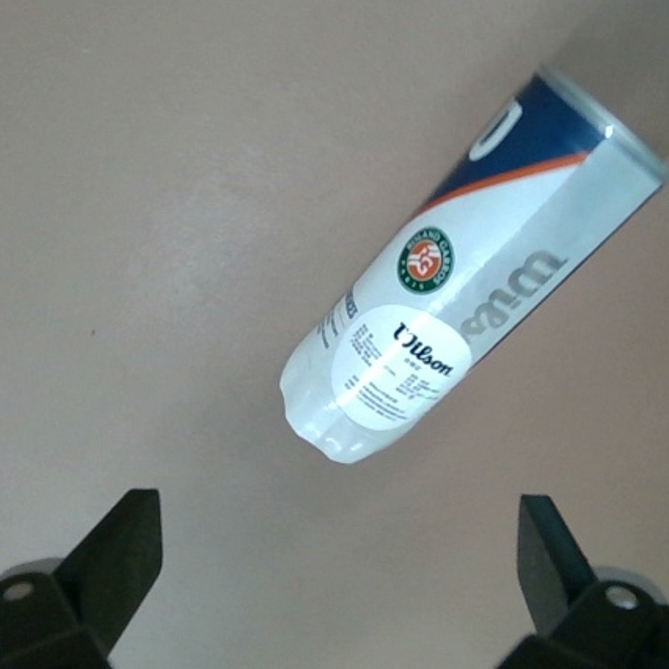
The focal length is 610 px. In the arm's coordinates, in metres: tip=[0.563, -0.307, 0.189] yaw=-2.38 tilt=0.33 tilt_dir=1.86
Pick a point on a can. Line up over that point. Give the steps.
Can: at (553, 175)
Where the gripper would land: (397, 334)
Error right in the image ≈ 0.063 m
Error up in the image ≈ 0.074 m
Image right, in the arm's axes = (cos(yaw), sin(yaw)) = (cos(-2.38), sin(-2.38)) = (-0.724, -0.690)
Image up, in the arm's axes = (-sin(yaw), cos(yaw)) = (0.690, -0.724)
Move = error right · image right + error up · image up = 0.063 · (-0.724, -0.690) + 0.074 · (0.690, -0.724) = (0.005, -0.097) m
Target = tip + move = (0.563, -0.307) + (0.005, -0.097) = (0.568, -0.404) m
Distance to move = √(0.005² + (-0.097)²) = 0.097 m
Lined up before moving (within 0.02 m)? 0.097 ≥ 0.02, so no
